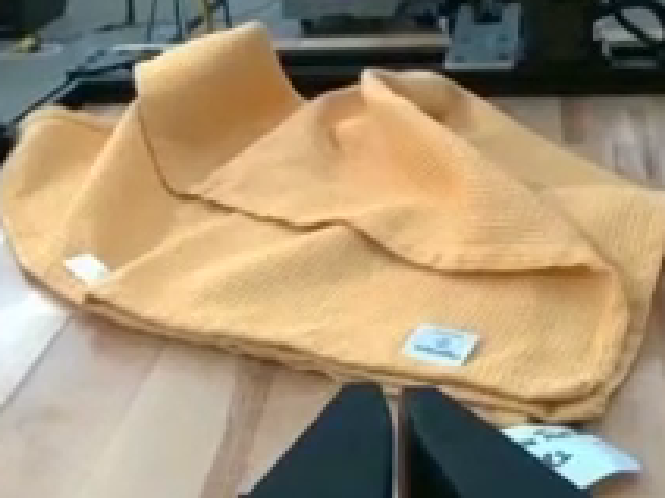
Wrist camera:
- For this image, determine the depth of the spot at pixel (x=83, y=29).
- The spot at pixel (x=83, y=29) sits about 389.0 centimetres away.
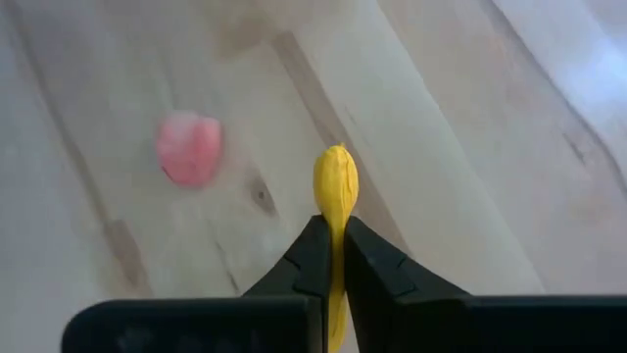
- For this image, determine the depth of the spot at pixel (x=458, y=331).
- The spot at pixel (x=458, y=331) sits about 4.0 centimetres away.
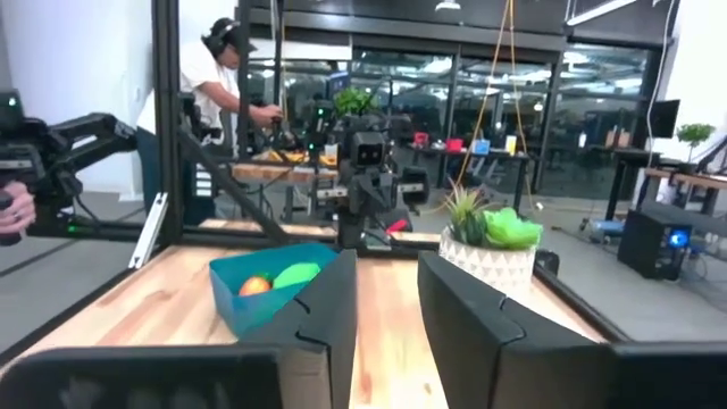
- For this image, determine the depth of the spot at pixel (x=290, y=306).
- The spot at pixel (x=290, y=306) sits about 7.1 centimetres away.
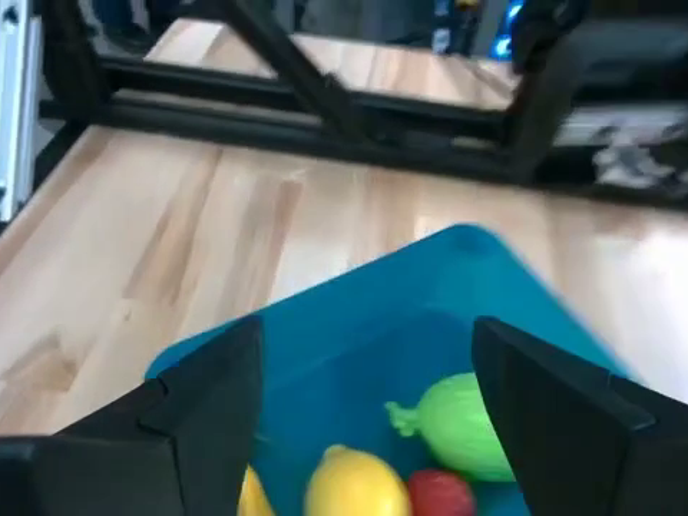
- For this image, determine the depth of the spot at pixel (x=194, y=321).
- The spot at pixel (x=194, y=321) sits about 27.4 centimetres away.
